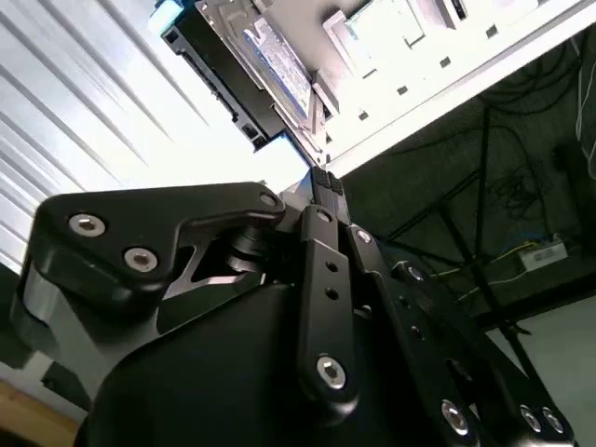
(1) What is the depth value of the disk at (256, 70)? Report lengths in m. Reply in plain English.
Solution: 0.18 m.
(2) What is the depth value of point (565, 277)? Report lengths in m. Reply in plain English.
Solution: 1.48 m.
(3) What is the depth value of point (570, 174)? Report lengths in m. Reply in plain English.
Solution: 1.24 m.
(4) What is the depth value of point (431, 163)? Report lengths in m. Reply in plain English.
Solution: 1.23 m.
